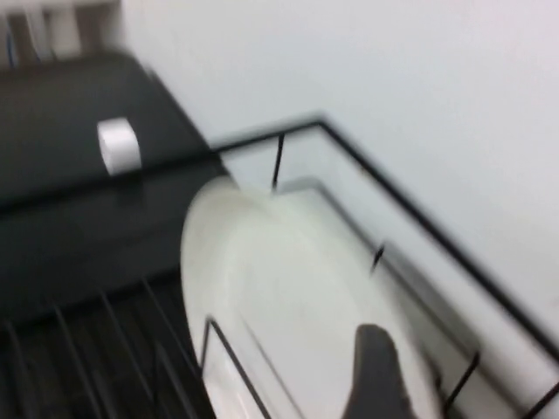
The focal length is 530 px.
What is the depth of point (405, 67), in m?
0.346
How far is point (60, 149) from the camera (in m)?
0.499
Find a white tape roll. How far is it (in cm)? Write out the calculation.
Position in the image: (119, 146)
Edges: (101, 150), (136, 140)
Apparent size = √((136 − 101)² + (150 − 140)²) = 36 px
Real size ≈ 3.3 cm
Distance = focal length × real size ÷ apparent size = 530 × 3.3 ÷ 36 = 48.6 cm
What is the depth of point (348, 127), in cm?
40.0
